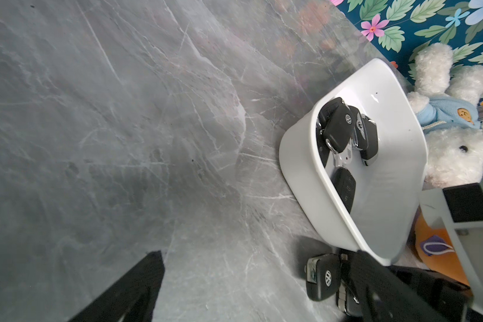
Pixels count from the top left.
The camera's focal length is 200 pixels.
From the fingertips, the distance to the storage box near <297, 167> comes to 4.2 in.
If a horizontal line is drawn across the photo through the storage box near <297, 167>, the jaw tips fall below it.
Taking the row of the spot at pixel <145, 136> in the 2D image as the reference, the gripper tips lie below it.
